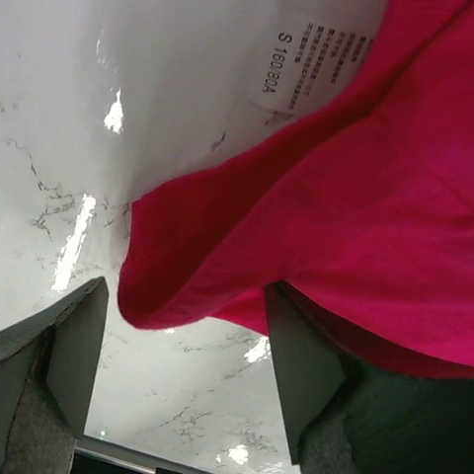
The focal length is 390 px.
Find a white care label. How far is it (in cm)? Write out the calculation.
Location: (313, 56)
Edge pixels: (300, 116), (323, 21)
Size in pixels = √((323 − 300)² + (116 − 21)²) = 98 px
Physical size ≈ 2.4 cm
Depth = focal length × physical size / size in pixels = 390 × 2.4 / 98 = 9.6 cm
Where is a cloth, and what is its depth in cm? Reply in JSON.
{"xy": [365, 206], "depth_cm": 11.0}
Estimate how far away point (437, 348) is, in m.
0.145
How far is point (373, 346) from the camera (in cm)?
8.3
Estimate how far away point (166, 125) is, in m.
0.116
